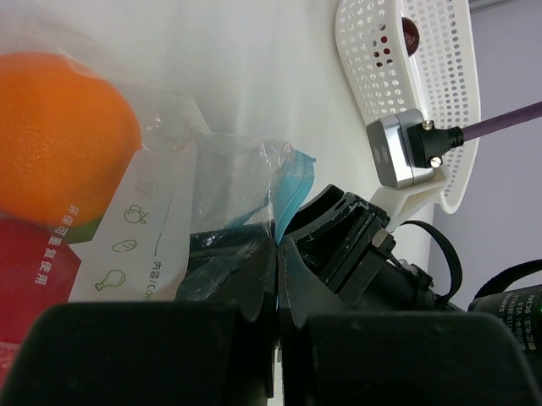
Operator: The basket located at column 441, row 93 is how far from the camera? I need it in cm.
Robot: Somewhere near 55.6 centimetres.
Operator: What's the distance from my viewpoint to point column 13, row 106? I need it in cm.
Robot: Point column 13, row 106 sits about 14.1 centimetres away.
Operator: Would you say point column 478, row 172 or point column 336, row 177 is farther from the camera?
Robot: Point column 478, row 172 is further away.
